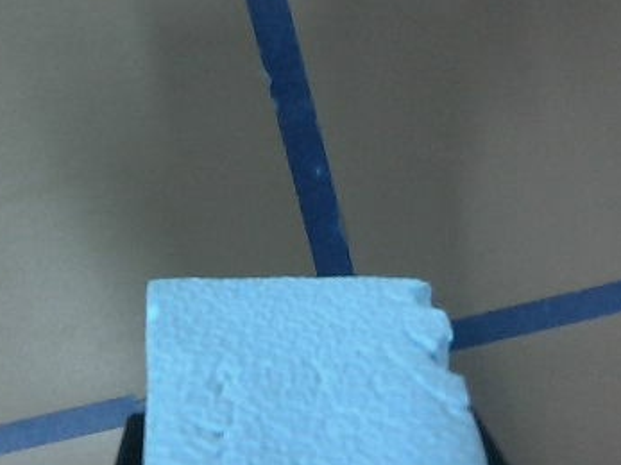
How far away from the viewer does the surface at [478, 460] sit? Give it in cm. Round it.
13 centimeters.
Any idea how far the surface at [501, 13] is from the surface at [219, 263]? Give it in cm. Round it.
10 centimeters.
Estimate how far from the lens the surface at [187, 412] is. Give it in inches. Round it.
5 inches.
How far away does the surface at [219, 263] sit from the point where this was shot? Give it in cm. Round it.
23 centimeters.
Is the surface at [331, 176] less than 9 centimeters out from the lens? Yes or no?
No.
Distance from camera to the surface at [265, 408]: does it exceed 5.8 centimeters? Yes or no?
Yes.
